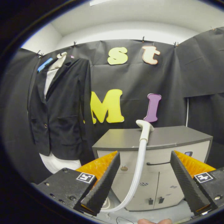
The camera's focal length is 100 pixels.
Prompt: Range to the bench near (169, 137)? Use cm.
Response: Around 40.2 cm

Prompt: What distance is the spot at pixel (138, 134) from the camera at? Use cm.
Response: Around 50.7 cm

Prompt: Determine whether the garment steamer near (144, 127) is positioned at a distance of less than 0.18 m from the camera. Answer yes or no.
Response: No

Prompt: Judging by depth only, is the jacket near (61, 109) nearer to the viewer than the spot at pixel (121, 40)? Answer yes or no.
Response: Yes

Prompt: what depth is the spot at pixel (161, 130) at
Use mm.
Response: Around 547 mm

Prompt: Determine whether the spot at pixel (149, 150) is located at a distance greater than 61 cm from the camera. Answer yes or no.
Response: No

